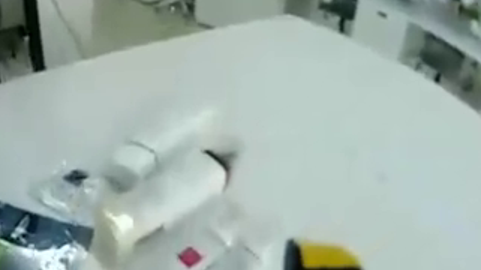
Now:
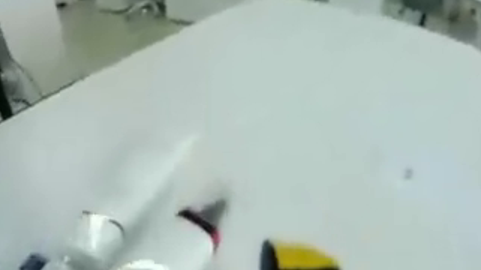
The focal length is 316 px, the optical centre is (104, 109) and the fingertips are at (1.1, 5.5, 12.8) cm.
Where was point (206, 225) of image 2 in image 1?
[222, 163]
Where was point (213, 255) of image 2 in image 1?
[224, 190]
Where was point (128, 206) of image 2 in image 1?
[160, 144]
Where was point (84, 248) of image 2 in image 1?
[126, 165]
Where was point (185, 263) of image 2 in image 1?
[205, 185]
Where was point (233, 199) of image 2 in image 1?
[244, 157]
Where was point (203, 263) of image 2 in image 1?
[216, 190]
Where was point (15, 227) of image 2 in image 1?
[58, 150]
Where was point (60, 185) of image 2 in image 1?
[100, 125]
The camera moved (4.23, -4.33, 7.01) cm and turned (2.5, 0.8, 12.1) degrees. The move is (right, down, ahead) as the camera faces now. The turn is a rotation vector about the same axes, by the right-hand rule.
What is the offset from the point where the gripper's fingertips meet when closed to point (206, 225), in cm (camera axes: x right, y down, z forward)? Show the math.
Same point in image 1: (222, 163)
Lens distortion: too large to triangulate
Depth ≈ 20.0 cm
Right of the camera ≈ 7.0 cm
Down from the camera ≈ 8.0 cm
Offset = (right, down, depth) − fingertips = (7.0, 8.0, 20.0) − (1.1, 5.5, 12.8) = (5.9, 2.5, 7.2) cm
Would the fingertips close on that exact spot? no
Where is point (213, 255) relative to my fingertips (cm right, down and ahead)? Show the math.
Same point in image 1: (224, 190)
Lens distortion: too large to triangulate
Depth ≈ 21.3 cm
Right of the camera ≈ 8.3 cm
Down from the camera ≈ 11.2 cm
Offset = (right, down, depth) − fingertips = (8.3, 11.2, 21.3) − (1.1, 5.5, 12.8) = (7.2, 5.7, 8.5) cm
Would the fingertips close on that exact spot? no
